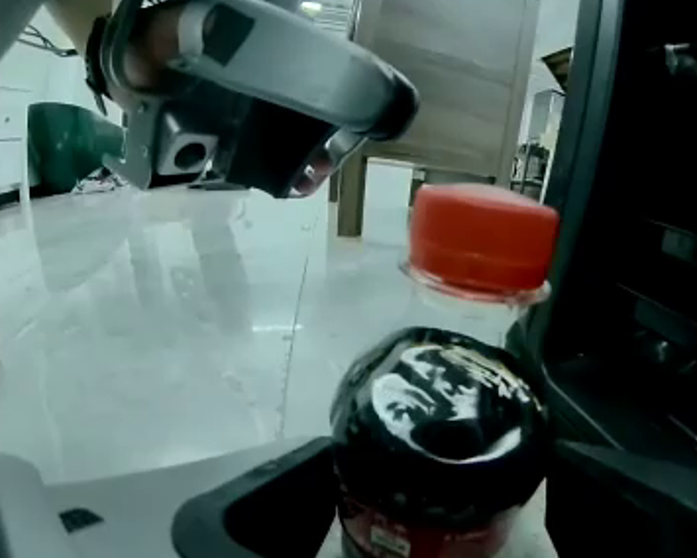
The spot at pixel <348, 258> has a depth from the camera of 56 centimetres.
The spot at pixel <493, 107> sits 64 centimetres from the camera.
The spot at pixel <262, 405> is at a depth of 21 centimetres.
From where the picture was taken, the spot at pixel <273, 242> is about 64 centimetres away.
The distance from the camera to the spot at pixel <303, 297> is 39 centimetres.
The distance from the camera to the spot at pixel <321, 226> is 81 centimetres.
